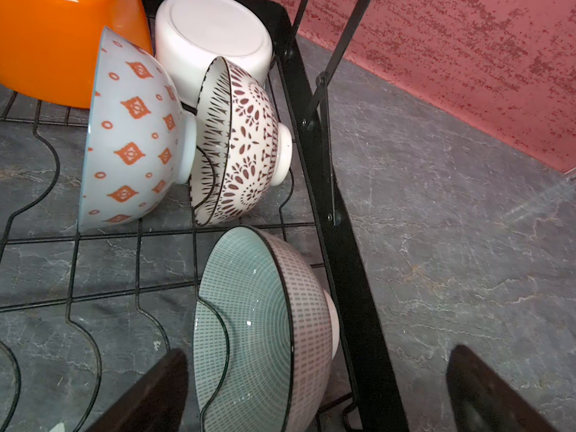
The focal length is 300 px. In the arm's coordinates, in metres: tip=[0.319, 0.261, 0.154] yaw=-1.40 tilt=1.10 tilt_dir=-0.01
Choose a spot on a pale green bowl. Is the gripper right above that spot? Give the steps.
Pale green bowl: pixel (262, 351)
Going straight down, the gripper lands at: (252, 390)
Offset right in the image: about 0.003 m
Offset up in the image: about 0.020 m
Image right, in the arm's axes = (cos(yaw), sin(yaw)) = (cos(-1.40), sin(-1.40)) = (0.170, -0.985)
Image up, in the arm's axes = (-sin(yaw), cos(yaw)) = (0.985, 0.170)
Move = offset right * image right + offset up * image up = 0.003 * (0.170, -0.985) + 0.020 * (0.985, 0.170) = (0.020, 0.000) m
Goal = tip + move = (0.319, 0.261) + (0.020, 0.000) = (0.339, 0.261) m
Length of the move = sqrt(0.020^2 + 0.000^2) = 0.02000 m
Lined up (within 0.02 m)? 0.02000 >= 0.02, so no
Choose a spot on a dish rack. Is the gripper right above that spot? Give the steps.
Dish rack: pixel (359, 305)
Going straight down, the gripper lands at: (252, 390)
Offset right in the image: about 0.068 m
Offset up in the image: about 0.048 m
Image right, in the arm's axes = (cos(yaw), sin(yaw)) = (cos(-1.40), sin(-1.40)) = (0.170, -0.985)
Image up, in the arm's axes = (-sin(yaw), cos(yaw)) = (0.985, 0.170)
Move = offset right * image right + offset up * image up = 0.068 * (0.170, -0.985) + 0.048 * (0.985, 0.170) = (0.059, -0.059) m
Goal = tip + move = (0.319, 0.261) + (0.059, -0.059) = (0.378, 0.202) m
Length of the move = sqrt(0.059^2 + (-0.059)^2) = 0.083 m
Lined up (within 0.02 m)? 0.083 >= 0.02, so no
